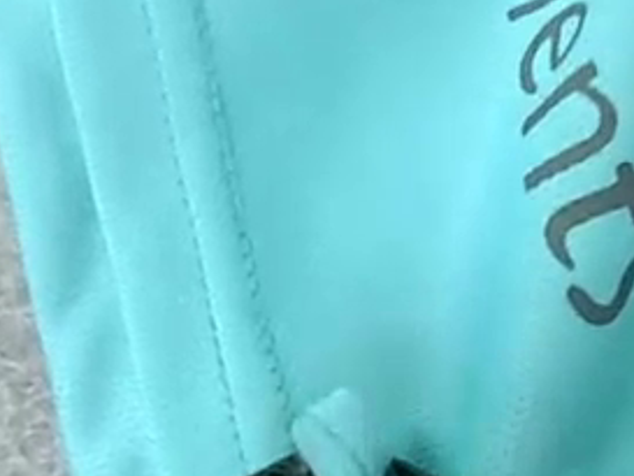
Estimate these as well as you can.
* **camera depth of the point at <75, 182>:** 137 millimeters
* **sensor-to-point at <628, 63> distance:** 127 millimeters
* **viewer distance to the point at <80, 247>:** 136 millimeters
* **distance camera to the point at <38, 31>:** 142 millimeters
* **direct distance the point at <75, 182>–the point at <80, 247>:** 8 millimeters
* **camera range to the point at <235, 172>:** 135 millimeters
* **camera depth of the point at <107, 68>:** 137 millimeters
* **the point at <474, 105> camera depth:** 134 millimeters
